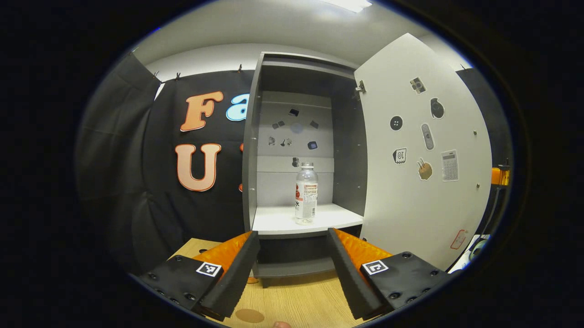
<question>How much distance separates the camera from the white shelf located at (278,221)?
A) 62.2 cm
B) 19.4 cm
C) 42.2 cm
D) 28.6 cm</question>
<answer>C</answer>
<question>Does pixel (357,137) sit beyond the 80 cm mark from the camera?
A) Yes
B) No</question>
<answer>B</answer>
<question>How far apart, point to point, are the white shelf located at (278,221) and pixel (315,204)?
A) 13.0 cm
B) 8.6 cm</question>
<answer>A</answer>
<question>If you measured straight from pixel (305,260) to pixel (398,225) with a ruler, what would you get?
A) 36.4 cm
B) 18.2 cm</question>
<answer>A</answer>
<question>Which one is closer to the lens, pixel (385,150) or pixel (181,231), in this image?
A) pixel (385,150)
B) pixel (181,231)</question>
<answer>A</answer>
